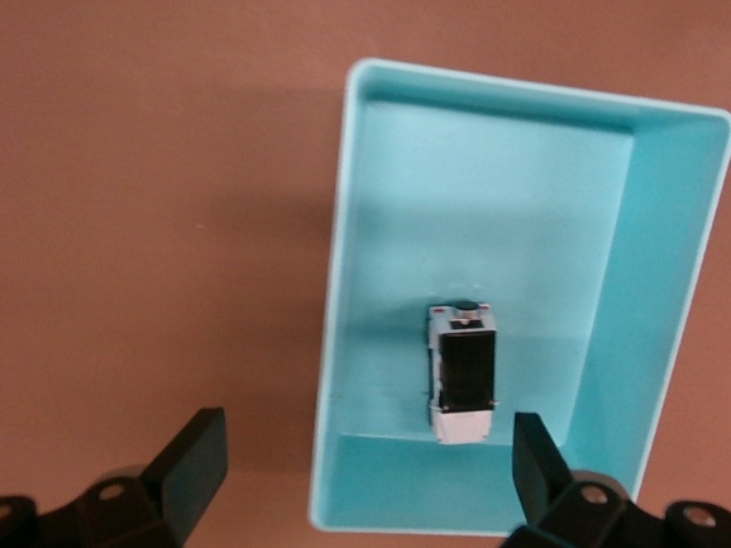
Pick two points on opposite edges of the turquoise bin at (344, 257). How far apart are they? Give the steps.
Real span ≈ 24.4 cm
Edges: (328, 291), (678, 343)
Apparent span = √((678 − 328)² + (343 − 291)²) = 354 px
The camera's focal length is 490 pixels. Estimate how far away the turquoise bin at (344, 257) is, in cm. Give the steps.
Distance = focal length × real span / apparent span = 490 × 24.4 / 354 = 33.8 cm
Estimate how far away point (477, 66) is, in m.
0.38
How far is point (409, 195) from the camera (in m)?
0.40
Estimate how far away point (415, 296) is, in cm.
41.7
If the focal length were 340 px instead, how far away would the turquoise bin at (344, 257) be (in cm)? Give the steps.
Distance = focal length × real span / apparent span = 340 × 24.4 / 354 = 23.4 cm
